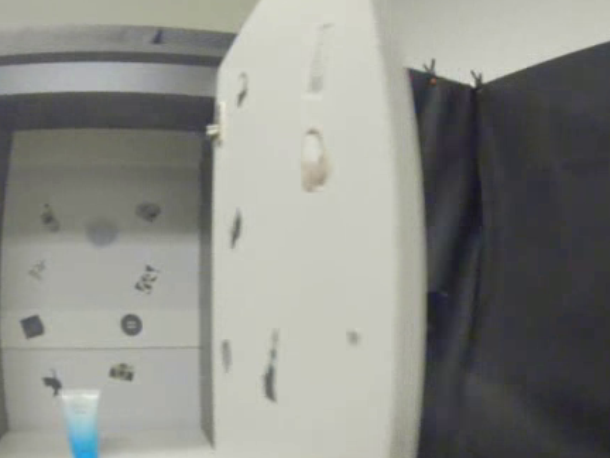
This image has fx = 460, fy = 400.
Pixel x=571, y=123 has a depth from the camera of 1068 millimetres.
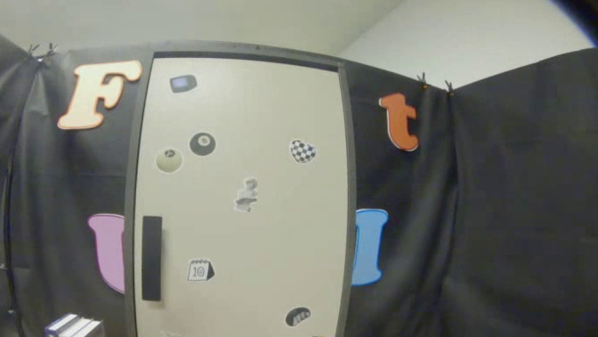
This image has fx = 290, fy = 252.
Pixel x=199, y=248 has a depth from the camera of 396 millimetres.
